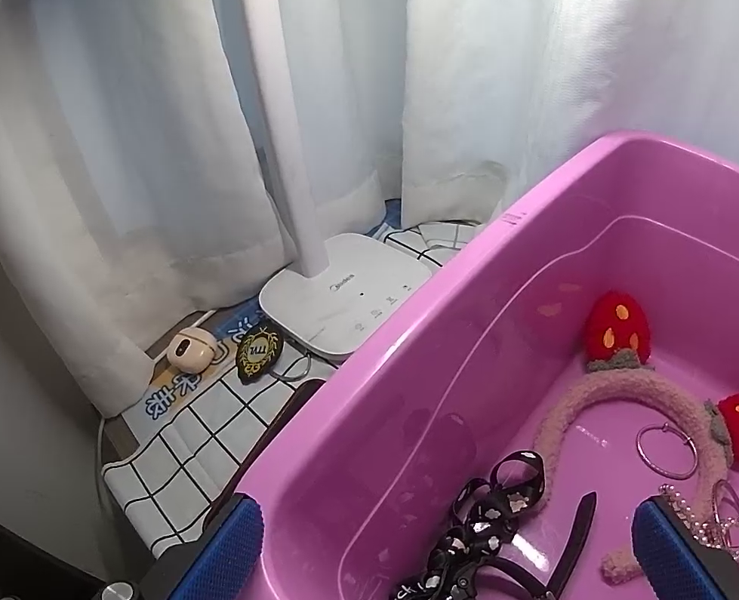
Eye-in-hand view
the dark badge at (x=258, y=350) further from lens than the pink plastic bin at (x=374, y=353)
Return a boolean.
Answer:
True
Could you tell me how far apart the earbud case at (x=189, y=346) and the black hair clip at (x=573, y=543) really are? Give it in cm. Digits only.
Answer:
36.9
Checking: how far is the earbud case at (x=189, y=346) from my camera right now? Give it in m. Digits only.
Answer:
0.421
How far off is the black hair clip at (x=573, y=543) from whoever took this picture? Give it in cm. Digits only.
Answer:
24.2
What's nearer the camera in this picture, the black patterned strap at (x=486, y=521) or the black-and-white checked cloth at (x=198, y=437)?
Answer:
black patterned strap
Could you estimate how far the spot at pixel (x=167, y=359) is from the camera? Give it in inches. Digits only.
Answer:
17.2
